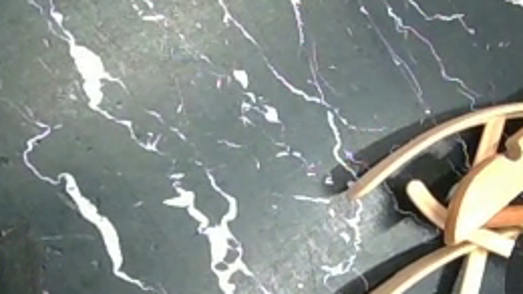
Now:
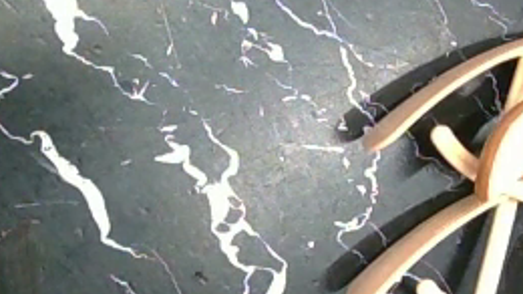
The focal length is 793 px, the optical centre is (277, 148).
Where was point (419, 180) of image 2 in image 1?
[398, 231]
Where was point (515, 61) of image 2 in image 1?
[482, 127]
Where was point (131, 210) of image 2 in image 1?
[141, 247]
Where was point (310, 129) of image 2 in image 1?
[300, 182]
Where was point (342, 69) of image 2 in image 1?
[329, 130]
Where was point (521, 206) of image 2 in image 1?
[491, 256]
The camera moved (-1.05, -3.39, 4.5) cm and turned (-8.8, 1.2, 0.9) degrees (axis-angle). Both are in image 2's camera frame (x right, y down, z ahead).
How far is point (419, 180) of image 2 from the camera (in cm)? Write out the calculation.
Same point in image 1: (398, 231)
Lens distortion: small
Without the rotation = (398, 231) rotated by (8.8, -1.2, -0.9) degrees = (381, 107)
Disparity in y = 107 - 180 = -73 px
Pixels from centre = 107 - 148 = -41 px
Depth = (focal length × move down - pixels from centre × move ahead) / disparity = (793 × (-3.39) - (-41) × 4.5) / (-73) = (-2688.27 - (-184.5)) / (-73) = -2503.77 / (-73) = 34.3 cm
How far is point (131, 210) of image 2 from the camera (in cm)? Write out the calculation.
Same point in image 1: (141, 247)
Lens distortion: small
Without the rotation = (141, 247) rotated by (8.8, -1.2, -0.9) degrees = (126, 127)
Disparity in y = 127 - 210 = -83 px
Pixels from centre = 127 - 148 = -21 px
Depth = (focal length × move down - pixels from centre × move ahead) / disparity = (793 × (-3.39) - (-21) × 4.5) / (-83) = (-2688.27 - (-94.5)) / (-83) = -2593.77 / (-83) = 31.3 cm
